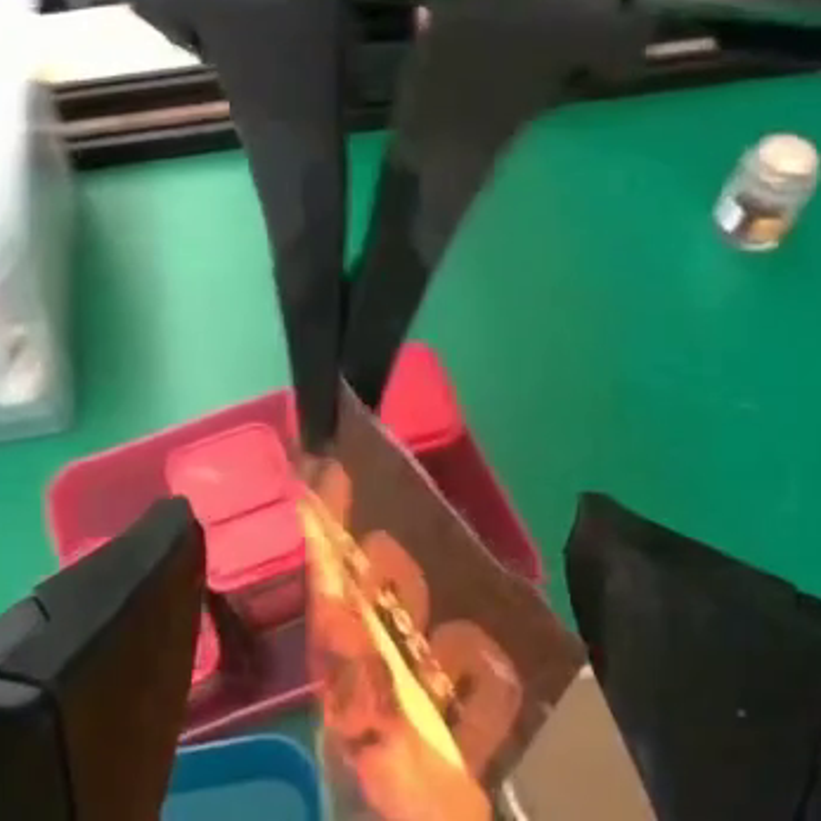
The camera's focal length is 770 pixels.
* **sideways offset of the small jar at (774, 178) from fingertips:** 24.9 cm to the right
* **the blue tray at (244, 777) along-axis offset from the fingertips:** 15.3 cm
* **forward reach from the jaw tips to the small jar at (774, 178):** 35.1 cm
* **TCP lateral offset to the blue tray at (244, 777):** 3.9 cm to the left
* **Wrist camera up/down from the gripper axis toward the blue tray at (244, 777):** down
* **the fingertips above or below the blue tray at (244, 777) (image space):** above
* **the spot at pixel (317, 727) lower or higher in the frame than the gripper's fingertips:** lower
